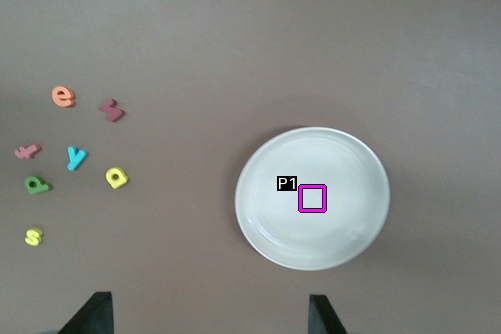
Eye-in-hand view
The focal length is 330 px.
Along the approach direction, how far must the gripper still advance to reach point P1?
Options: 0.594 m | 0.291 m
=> 0.291 m
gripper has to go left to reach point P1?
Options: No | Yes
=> No
